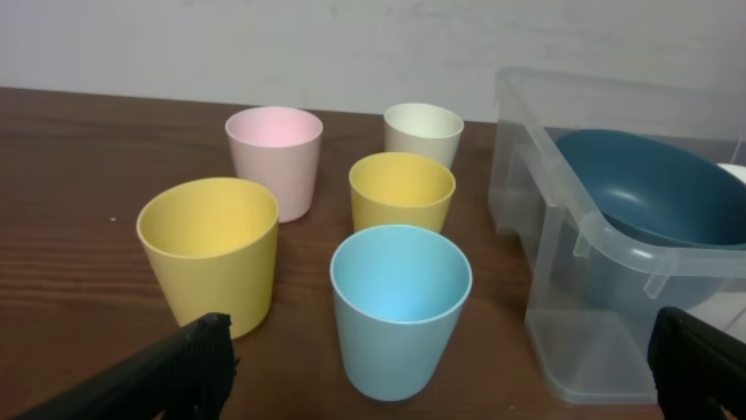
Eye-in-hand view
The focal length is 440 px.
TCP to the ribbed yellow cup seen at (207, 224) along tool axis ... 17.8 cm
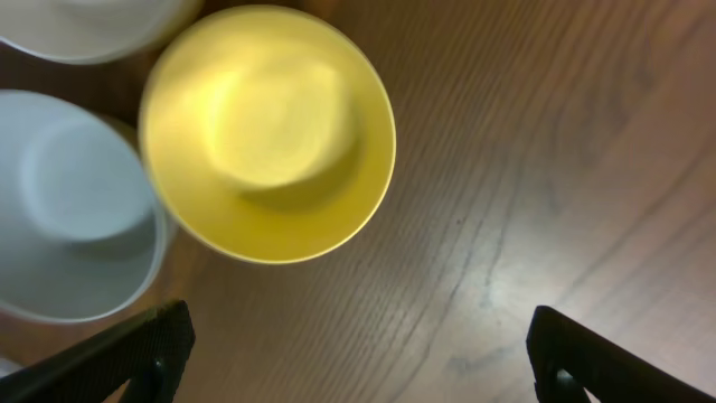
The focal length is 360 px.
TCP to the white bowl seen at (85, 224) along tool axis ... 12.5 cm
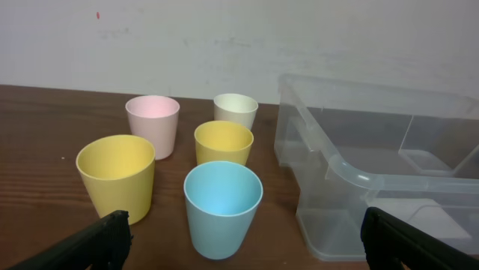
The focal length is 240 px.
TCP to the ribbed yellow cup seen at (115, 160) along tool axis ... 17.6 cm
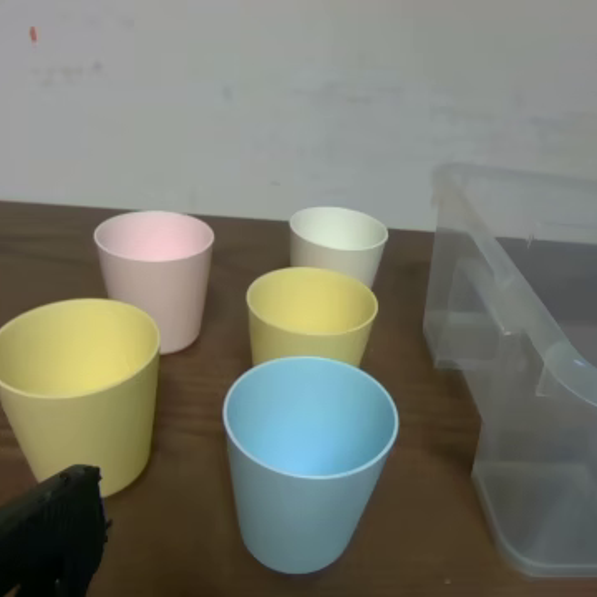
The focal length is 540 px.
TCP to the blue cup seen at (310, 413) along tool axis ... 15.2 cm
